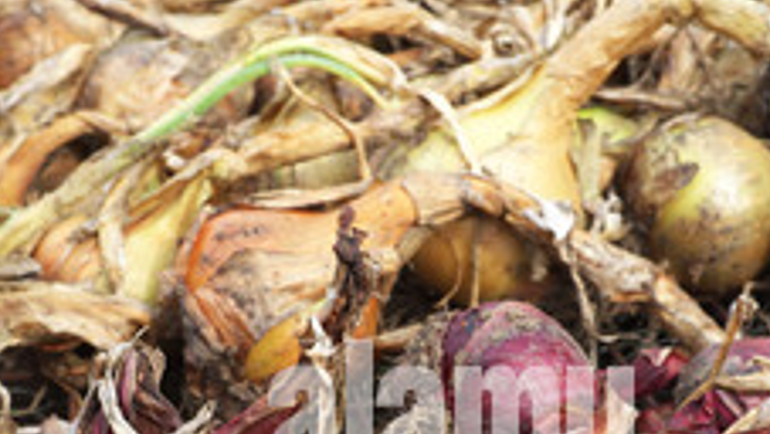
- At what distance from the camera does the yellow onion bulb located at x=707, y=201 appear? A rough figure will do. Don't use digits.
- eight hundred sixty-five millimetres
